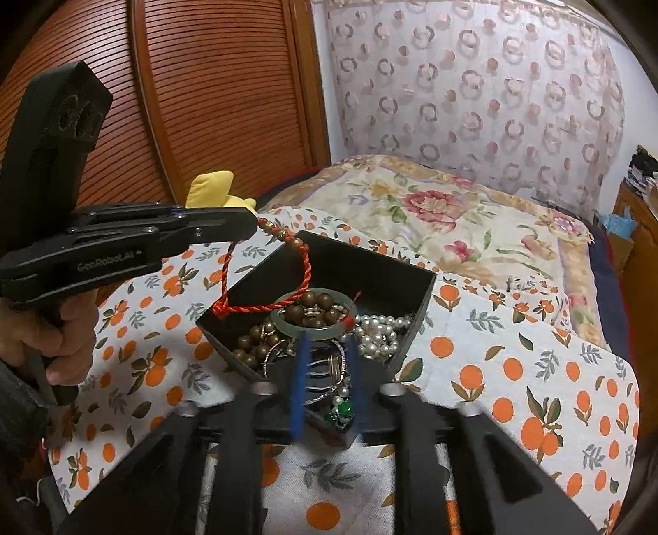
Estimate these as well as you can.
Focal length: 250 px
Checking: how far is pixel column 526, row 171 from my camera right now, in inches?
Its depth is about 50.0in.
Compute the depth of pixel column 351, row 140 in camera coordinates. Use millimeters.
The camera is 1969mm from pixel column 351, row 140.
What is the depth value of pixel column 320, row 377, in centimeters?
The camera is 17.7cm from pixel column 320, row 377.
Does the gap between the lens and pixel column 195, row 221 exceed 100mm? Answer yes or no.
yes
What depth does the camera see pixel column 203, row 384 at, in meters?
0.185m.
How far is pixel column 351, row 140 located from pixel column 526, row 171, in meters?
Best guess: 1.464m.
